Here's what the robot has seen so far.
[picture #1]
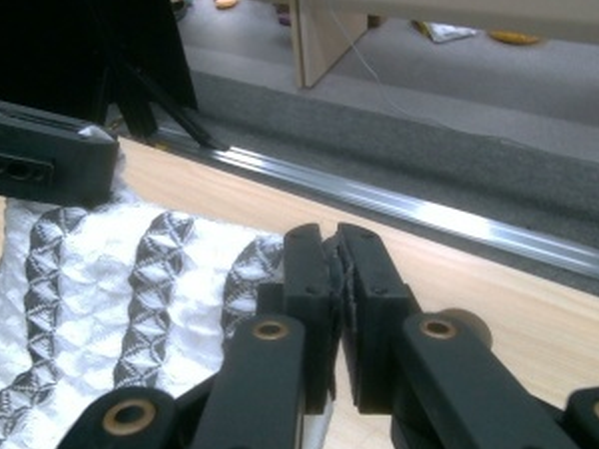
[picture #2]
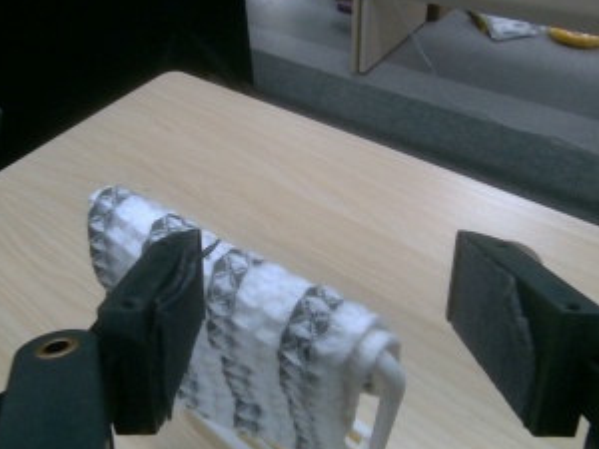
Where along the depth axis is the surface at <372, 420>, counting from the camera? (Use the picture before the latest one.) Its depth is about 0.31 m.
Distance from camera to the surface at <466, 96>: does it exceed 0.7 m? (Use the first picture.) yes
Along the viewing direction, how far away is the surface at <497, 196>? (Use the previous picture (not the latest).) I'd estimate 1.28 m.
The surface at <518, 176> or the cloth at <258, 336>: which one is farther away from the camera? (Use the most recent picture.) The surface at <518, 176> is the farther one.
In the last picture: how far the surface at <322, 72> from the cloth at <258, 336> Just about 1.78 m.
